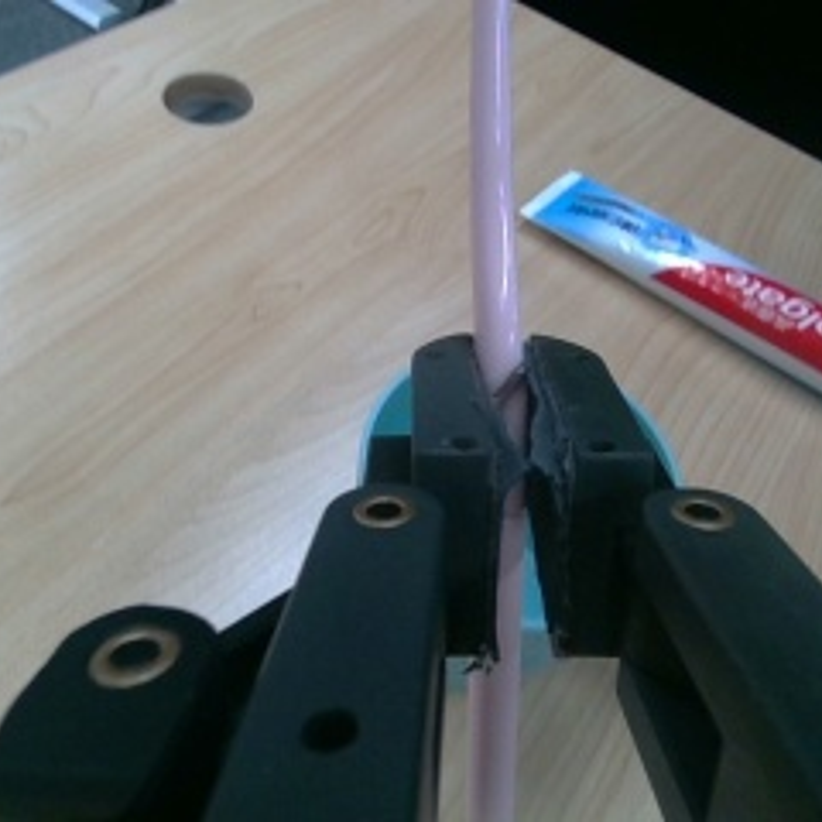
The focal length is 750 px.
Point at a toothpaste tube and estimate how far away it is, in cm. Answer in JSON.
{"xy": [796, 333], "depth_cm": 35.5}
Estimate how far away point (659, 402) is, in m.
0.352
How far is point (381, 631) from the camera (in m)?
0.061
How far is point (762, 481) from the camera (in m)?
0.337
